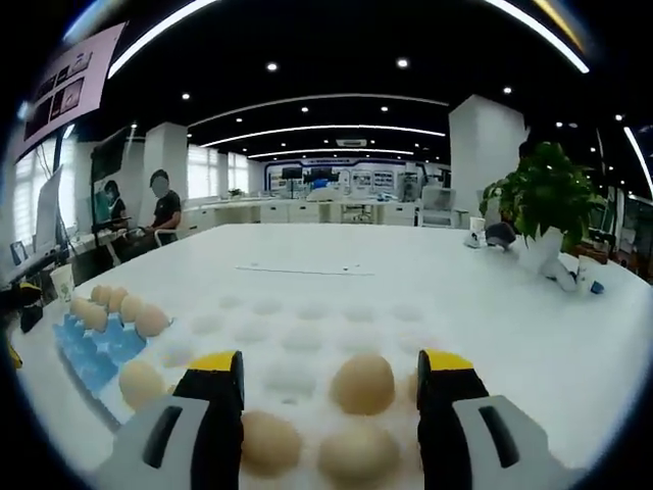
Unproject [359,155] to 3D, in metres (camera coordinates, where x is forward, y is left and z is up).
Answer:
(5.442, -0.804, 2.671)

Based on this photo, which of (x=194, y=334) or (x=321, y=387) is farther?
(x=194, y=334)

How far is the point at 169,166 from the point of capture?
319.2cm

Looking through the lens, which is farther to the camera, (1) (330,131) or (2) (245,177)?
(2) (245,177)

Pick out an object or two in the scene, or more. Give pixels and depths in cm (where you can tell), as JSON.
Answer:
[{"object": "white dimpled tray", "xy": [306, 316], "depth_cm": 21.7}, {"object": "blue tray", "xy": [97, 352]}, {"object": "potted plant", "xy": [541, 203]}]

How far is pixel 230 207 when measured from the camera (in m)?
3.025

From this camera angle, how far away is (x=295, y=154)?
5.639 m

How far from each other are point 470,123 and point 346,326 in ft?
12.229

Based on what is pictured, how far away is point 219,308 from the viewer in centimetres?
22.1

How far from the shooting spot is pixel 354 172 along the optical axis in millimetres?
5576

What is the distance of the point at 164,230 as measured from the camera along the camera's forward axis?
5.251 feet

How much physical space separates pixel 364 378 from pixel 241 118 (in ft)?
18.090

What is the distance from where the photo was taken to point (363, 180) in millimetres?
5576

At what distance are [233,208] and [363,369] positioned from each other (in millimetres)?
3658

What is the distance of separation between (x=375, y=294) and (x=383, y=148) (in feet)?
19.484

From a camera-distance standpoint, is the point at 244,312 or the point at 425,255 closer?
the point at 244,312

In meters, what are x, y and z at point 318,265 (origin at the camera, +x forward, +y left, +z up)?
(0.458, 0.024, -0.027)

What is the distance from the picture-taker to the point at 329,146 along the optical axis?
548.3 centimetres
